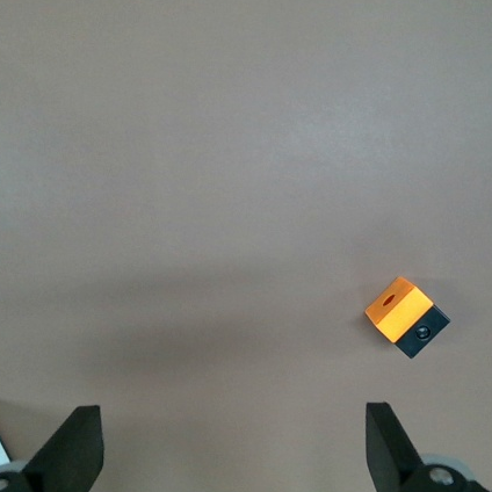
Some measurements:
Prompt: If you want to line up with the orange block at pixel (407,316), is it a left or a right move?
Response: right

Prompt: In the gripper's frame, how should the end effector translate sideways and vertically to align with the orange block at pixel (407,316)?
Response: right by 0.195 m / down by 0.073 m

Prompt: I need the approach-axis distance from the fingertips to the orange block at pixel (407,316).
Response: 0.390 m

